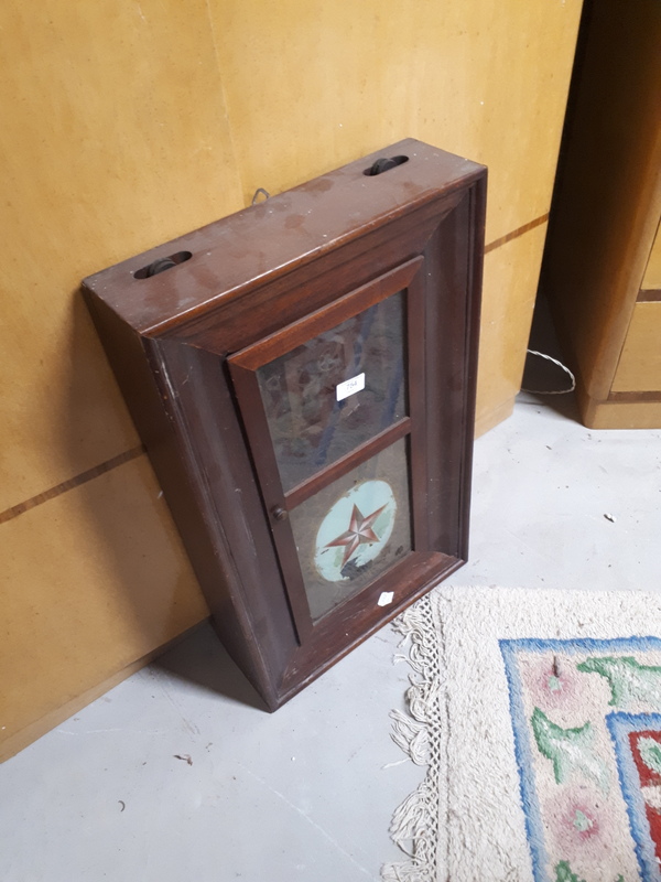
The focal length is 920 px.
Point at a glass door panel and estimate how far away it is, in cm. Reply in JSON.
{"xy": [340, 439], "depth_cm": 105.7}
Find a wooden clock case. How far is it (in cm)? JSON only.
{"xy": [272, 315], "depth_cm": 89.7}
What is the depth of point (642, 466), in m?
1.45
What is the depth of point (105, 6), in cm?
80.0
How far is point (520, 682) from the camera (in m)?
1.18
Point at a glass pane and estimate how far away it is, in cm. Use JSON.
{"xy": [336, 390], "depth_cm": 101.3}
